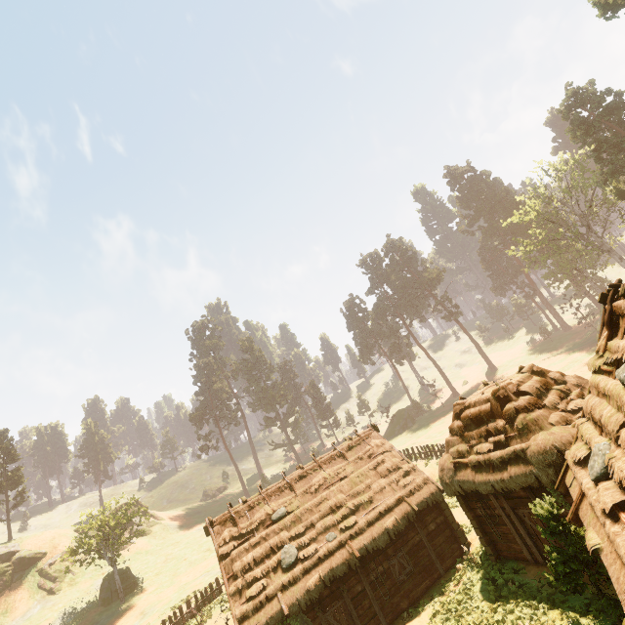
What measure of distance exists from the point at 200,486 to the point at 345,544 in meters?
76.9

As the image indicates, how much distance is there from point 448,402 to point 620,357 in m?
56.8

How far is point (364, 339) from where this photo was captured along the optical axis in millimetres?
70312

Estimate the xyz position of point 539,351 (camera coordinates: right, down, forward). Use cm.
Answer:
(4325, 735, 5953)

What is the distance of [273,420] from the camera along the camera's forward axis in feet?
217

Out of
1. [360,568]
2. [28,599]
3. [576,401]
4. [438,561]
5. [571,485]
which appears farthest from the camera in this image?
[28,599]

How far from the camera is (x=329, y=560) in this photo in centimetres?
1579

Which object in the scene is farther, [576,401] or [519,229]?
[519,229]

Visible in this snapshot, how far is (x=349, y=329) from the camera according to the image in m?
75.8

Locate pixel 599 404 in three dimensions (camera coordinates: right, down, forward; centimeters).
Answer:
(790, 254, 862)

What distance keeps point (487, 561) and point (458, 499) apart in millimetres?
2674

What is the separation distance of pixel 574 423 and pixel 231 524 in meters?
17.9

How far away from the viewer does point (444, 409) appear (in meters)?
55.1

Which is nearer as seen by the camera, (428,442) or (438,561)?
(438,561)

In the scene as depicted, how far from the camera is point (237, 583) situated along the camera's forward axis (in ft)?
50.2

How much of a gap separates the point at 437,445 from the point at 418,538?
15639mm

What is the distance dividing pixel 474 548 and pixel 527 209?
47.0 metres

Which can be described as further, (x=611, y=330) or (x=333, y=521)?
(x=333, y=521)

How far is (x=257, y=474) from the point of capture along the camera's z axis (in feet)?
254

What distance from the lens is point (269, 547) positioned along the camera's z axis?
54.6ft

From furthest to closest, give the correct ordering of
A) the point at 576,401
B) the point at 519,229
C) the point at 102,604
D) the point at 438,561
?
the point at 519,229 > the point at 102,604 > the point at 438,561 > the point at 576,401

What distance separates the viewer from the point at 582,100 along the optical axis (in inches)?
1345

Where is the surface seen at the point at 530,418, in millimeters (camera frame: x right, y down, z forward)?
(8534, 4143, 12219)
